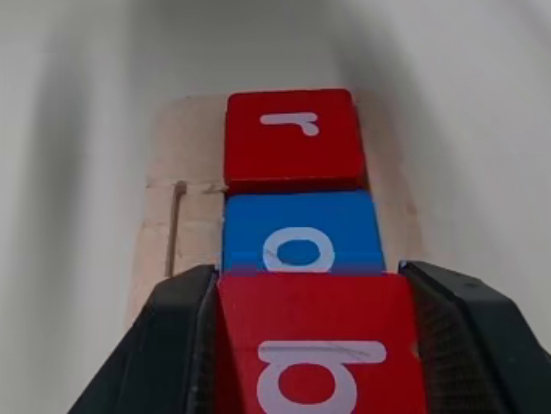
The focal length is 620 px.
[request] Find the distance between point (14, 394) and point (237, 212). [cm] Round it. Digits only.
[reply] 6
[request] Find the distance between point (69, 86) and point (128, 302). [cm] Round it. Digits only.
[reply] 9
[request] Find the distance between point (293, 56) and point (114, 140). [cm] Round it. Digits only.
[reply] 6
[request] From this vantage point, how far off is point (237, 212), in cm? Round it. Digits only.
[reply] 12
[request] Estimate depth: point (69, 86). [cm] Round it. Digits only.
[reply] 18
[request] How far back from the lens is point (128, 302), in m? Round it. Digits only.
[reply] 0.12
